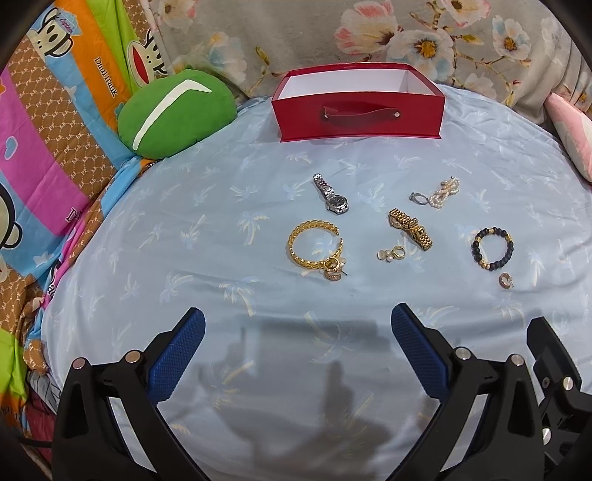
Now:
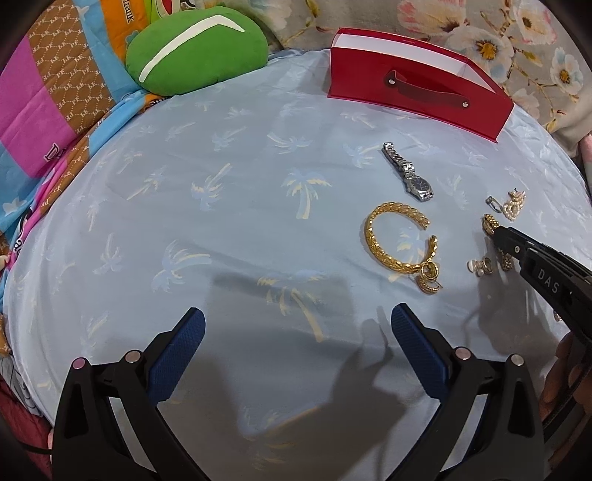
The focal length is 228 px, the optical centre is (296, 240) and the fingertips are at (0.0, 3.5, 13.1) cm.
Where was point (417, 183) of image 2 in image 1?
[335, 201]
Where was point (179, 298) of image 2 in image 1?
[175, 305]
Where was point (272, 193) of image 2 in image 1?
[230, 231]
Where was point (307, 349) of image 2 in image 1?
[245, 322]
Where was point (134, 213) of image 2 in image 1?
[144, 257]
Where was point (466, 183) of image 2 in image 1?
[388, 188]
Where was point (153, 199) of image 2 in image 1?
[156, 246]
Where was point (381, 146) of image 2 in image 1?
[312, 178]
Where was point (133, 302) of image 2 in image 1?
[147, 312]
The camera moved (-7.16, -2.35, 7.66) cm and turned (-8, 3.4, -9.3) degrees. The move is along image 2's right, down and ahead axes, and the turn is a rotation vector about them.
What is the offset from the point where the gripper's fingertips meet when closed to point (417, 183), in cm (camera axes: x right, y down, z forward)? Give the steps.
In image 1: (335, 201)
Lens distortion: too large to triangulate
Depth ~ 18.4 cm
Right of the camera ~ 11.2 cm
Down from the camera ~ -5.2 cm
Offset = (right, down, depth) - fingertips = (11.2, -5.2, 18.4) - (0.0, 3.5, 13.1) = (11.2, -8.7, 5.3) cm
Between the fingers? no
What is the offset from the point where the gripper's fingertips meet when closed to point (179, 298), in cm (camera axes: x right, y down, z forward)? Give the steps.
In image 1: (175, 305)
Lens distortion: large, but it has little effect on this depth
Corrected for the turn = (175, 305) rotated by (8, -3.4, 9.3) degrees = (154, 252)
Disparity in y = 252 - 298 = -46 px
Pixels from centre = 252 - 240 = 12 px
Depth = (focal length * move down - pixels from centre * move ahead) / disparity = (228 * (-2.35) - 12 * 7.66) / (-46) = (-535.8 - 91.92) / (-46) = -627.72 / (-46) = 13.6 cm
Right of the camera ~ -7.8 cm
Down from the camera ~ 4.0 cm
Offset = (right, down, depth) - fingertips = (-7.8, 4.0, 13.6) - (0.0, 3.5, 13.1) = (-7.8, 0.5, 0.5) cm
Between the fingers? no
